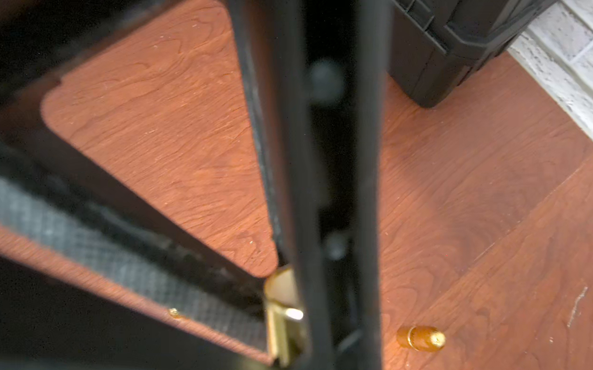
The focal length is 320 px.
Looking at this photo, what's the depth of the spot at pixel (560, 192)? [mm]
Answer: 357 mm.
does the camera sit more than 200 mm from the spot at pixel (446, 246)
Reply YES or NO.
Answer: YES.
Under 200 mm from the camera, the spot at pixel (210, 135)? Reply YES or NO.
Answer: NO.
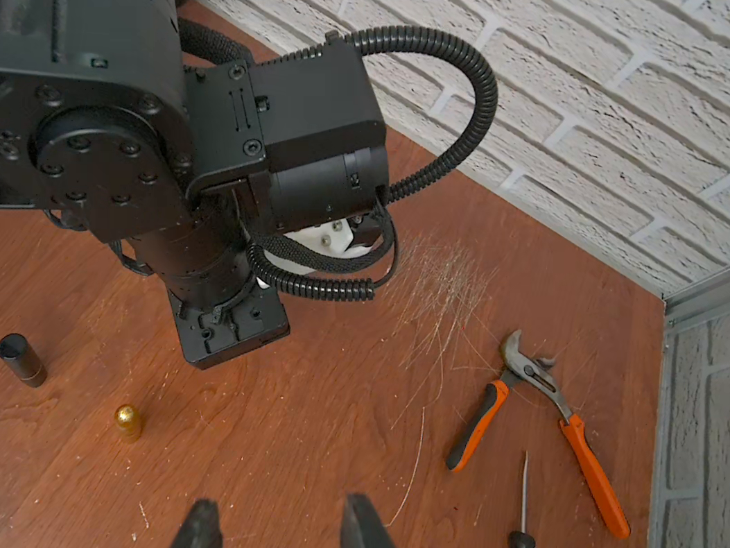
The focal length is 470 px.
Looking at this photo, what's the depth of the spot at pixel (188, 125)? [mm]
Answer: 135 mm.
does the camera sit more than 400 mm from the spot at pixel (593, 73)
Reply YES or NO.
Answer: YES.
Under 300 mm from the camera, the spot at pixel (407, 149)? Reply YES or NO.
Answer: NO.
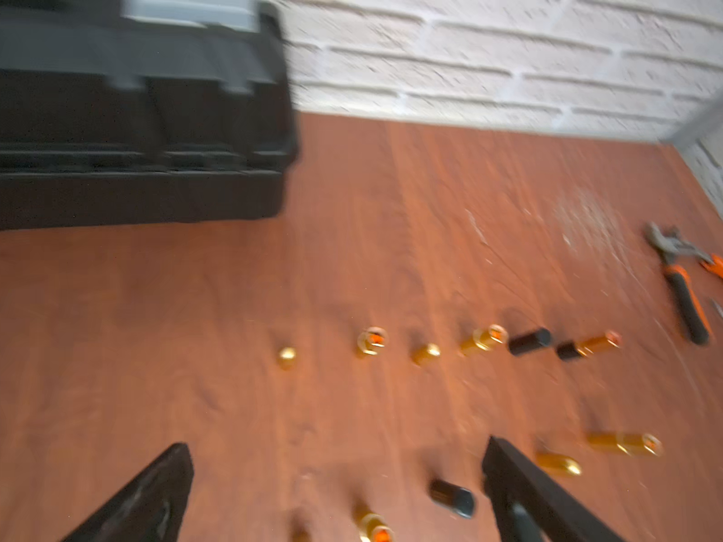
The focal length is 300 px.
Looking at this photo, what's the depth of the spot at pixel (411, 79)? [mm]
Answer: 503 mm.
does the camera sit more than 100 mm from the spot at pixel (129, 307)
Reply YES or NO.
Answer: YES.
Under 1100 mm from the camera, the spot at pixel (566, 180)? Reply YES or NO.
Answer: YES.
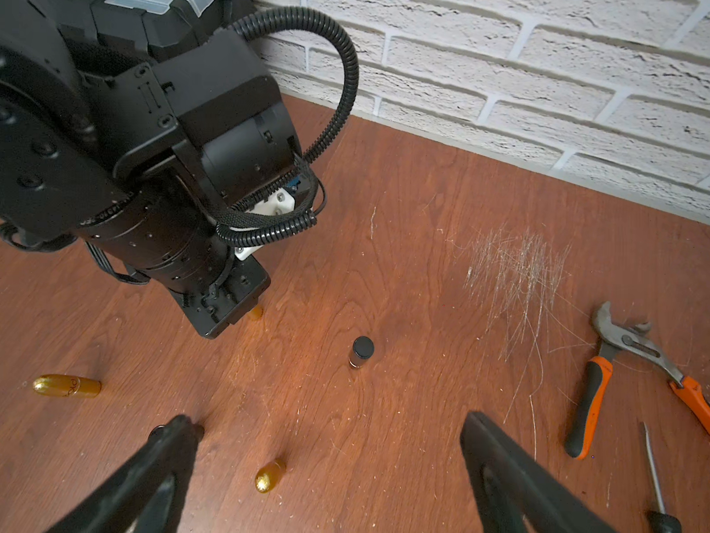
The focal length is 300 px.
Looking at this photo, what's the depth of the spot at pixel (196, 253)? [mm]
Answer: 192 mm.
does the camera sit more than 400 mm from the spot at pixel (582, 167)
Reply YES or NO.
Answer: YES.
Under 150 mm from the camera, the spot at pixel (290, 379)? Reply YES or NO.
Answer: NO.
